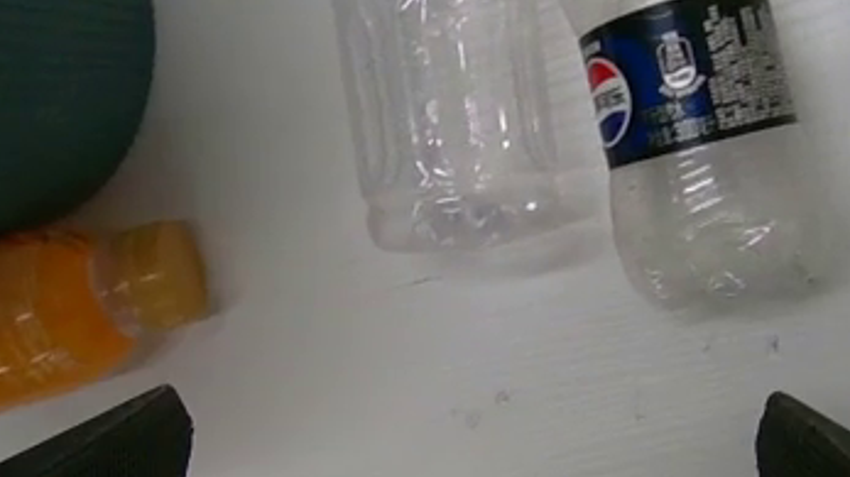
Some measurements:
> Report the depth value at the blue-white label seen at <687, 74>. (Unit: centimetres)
26.2 cm
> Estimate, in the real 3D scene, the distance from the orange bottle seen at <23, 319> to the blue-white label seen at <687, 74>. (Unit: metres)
0.241 m
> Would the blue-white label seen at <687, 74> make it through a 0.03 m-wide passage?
no
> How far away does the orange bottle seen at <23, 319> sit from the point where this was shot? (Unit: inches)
13.2 in
